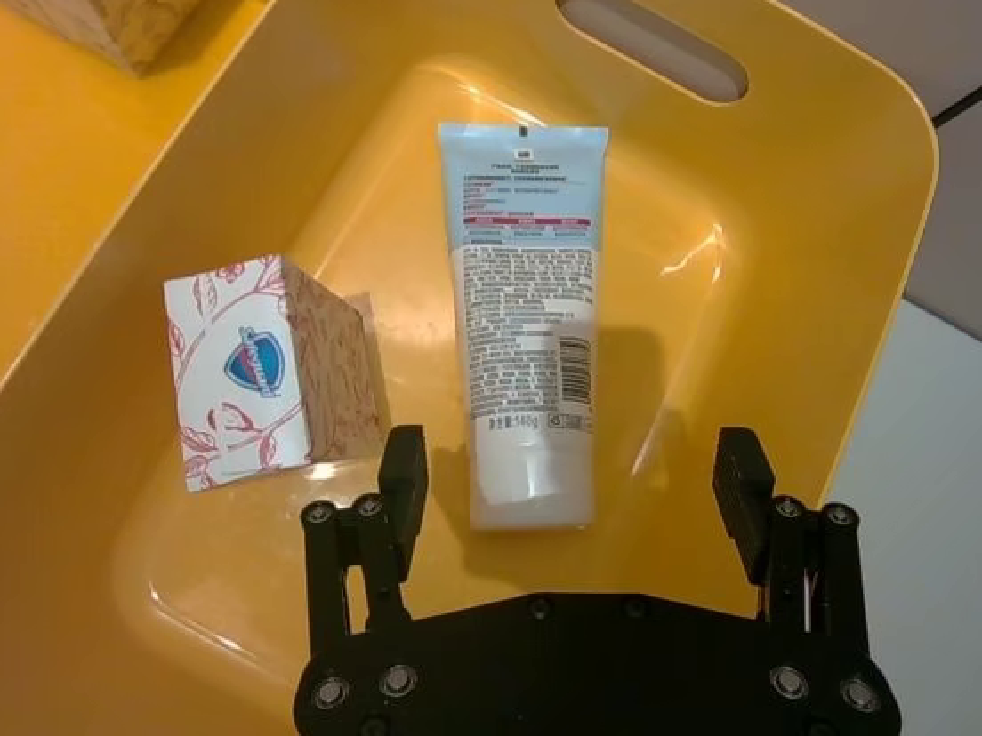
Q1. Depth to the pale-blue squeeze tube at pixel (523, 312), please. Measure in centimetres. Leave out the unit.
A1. 25.8

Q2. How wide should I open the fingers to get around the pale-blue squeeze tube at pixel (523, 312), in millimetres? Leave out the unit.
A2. 50

